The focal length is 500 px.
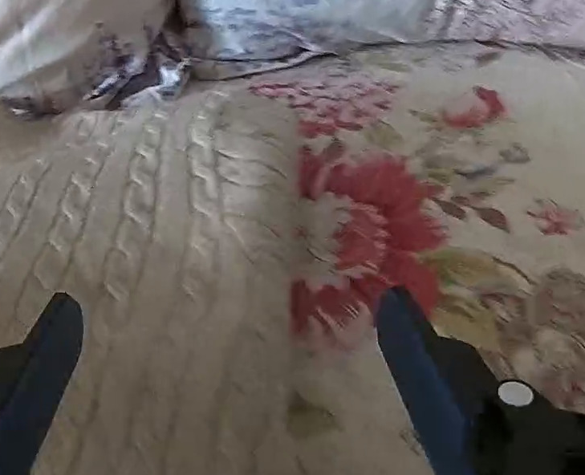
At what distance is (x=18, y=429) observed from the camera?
0.071 m

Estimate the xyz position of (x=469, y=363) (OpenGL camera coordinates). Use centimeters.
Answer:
(3.4, -2.4, -8.8)

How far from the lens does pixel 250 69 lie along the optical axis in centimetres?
32.9

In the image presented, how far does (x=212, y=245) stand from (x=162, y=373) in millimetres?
50

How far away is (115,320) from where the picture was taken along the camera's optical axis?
0.499 ft

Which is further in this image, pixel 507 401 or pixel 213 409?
pixel 213 409

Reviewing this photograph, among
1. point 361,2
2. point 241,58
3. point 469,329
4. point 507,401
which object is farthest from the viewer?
point 241,58

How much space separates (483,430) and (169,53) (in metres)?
0.322

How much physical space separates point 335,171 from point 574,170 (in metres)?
0.134

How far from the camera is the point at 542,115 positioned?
0.874 ft

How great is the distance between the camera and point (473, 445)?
0.237 ft

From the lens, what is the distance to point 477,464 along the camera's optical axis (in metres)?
0.069

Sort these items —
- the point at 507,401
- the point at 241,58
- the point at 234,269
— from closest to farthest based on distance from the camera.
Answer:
the point at 507,401 < the point at 234,269 < the point at 241,58

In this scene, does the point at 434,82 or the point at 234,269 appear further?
the point at 434,82

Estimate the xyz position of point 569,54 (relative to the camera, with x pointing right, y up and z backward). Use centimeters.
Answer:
(21.1, 12.6, -30.7)

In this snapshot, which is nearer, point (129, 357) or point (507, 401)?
point (507, 401)

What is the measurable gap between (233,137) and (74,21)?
169 millimetres

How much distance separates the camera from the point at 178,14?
0.330 meters

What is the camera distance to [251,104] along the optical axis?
0.227 m

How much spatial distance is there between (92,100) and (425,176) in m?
0.228

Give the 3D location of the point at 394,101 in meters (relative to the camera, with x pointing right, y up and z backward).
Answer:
(0.064, 0.081, -0.289)

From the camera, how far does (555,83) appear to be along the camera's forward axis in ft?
0.939

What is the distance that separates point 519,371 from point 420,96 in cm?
18.2
